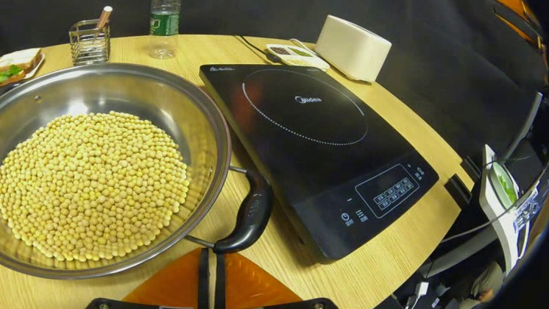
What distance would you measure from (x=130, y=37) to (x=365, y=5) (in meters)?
1.026

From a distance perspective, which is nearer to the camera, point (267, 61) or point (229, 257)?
point (229, 257)

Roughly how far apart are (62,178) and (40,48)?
41.7 centimetres

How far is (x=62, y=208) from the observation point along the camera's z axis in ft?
0.471

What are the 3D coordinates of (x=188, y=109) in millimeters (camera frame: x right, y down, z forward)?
(-94, -57, 244)

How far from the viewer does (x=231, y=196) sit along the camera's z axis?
242mm

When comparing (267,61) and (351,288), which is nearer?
(351,288)

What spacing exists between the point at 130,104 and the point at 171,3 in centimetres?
29.7

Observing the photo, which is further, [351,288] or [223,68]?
[223,68]

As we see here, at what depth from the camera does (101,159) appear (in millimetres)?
197

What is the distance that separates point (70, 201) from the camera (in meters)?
0.152

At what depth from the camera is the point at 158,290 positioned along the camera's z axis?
8.5 centimetres

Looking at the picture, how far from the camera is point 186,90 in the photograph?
244 mm

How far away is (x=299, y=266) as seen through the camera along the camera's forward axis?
0.207 metres

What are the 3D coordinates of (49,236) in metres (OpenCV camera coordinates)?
(-0.180, 0.089, 0.119)

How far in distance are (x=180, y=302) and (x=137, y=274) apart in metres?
0.107

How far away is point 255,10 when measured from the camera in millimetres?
684
